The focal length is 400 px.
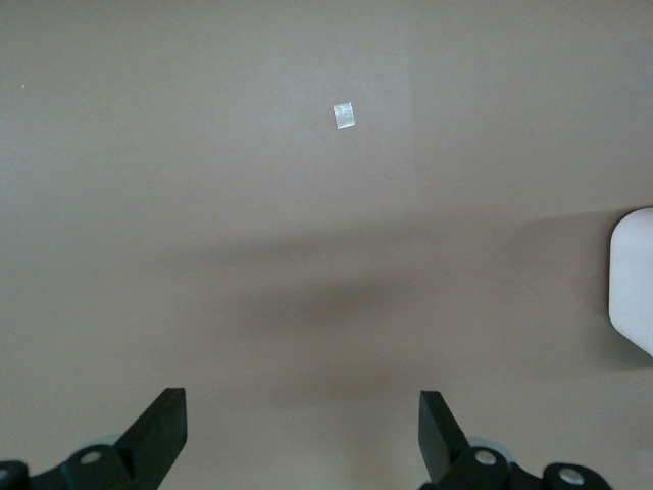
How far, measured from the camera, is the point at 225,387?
0.59 metres

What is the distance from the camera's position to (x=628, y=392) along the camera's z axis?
0.58 metres

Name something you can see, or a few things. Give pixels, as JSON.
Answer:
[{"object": "small pale scrap", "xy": [346, 114]}]

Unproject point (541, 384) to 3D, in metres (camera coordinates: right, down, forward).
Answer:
(0.312, 0.199, 0.579)

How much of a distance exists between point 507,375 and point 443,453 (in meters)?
0.53

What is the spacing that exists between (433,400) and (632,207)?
1.763 ft

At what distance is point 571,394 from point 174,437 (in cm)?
62.2

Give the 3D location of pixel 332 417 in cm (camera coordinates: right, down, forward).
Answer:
(0.4, 25.4, 59.8)

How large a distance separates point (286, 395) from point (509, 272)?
14.53 inches

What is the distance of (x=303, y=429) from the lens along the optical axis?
23.80 inches

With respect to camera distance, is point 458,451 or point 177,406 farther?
point 177,406

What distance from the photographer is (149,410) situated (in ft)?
0.42

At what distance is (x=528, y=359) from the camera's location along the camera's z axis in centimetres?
57.2

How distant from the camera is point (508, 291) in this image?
0.55 metres

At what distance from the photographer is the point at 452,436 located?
0.387 ft

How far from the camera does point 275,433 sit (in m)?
0.61

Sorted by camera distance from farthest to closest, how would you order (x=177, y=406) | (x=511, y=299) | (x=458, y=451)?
(x=511, y=299), (x=177, y=406), (x=458, y=451)

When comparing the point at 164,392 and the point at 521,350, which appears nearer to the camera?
the point at 164,392
